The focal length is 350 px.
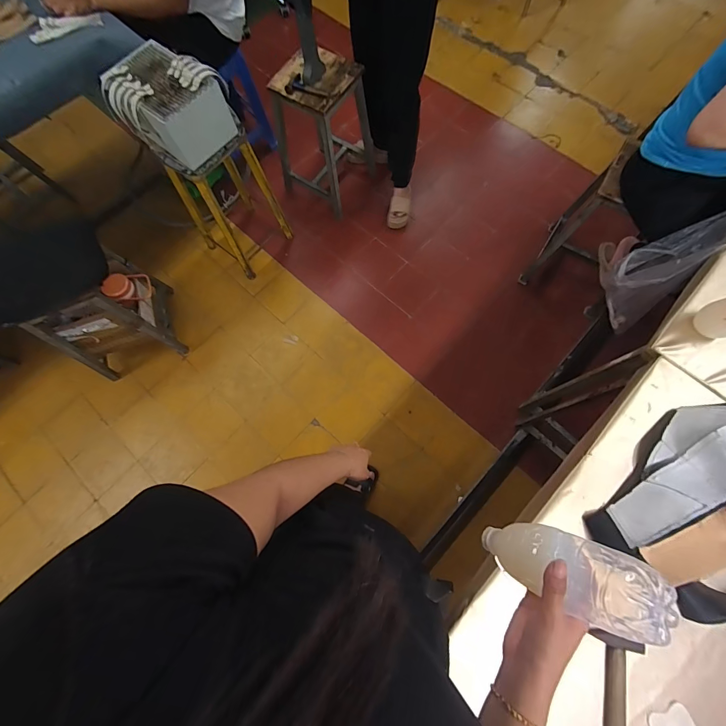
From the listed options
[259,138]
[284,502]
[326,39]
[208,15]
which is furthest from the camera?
[326,39]

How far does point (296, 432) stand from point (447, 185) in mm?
1392

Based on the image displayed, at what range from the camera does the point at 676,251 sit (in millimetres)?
923

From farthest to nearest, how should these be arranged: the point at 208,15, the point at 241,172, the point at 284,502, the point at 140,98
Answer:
the point at 241,172 > the point at 208,15 > the point at 140,98 > the point at 284,502

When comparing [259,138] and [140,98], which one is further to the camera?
[259,138]

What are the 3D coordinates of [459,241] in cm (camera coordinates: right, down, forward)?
(44.1, -55.6, 160.2)

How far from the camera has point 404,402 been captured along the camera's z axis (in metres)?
1.395

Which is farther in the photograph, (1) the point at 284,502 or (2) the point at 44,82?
(2) the point at 44,82

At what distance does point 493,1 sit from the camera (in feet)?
6.575

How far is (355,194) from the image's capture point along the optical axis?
1.596 meters

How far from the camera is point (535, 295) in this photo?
148.0 centimetres

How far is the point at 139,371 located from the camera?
58.12 inches

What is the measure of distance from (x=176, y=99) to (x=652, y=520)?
1.451 metres

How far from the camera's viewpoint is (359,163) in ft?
5.767

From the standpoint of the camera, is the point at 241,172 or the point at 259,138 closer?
the point at 241,172

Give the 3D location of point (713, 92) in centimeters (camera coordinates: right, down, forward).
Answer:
(76.3, -59.0, 76.5)

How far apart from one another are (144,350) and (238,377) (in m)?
0.383

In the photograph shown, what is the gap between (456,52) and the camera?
190.1cm

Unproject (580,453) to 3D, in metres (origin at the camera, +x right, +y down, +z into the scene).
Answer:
(0.410, 0.170, 0.662)

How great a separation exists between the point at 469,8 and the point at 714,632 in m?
2.847

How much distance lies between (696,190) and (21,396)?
246.5cm

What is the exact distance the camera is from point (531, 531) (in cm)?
40.7

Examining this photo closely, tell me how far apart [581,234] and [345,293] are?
4.075 feet
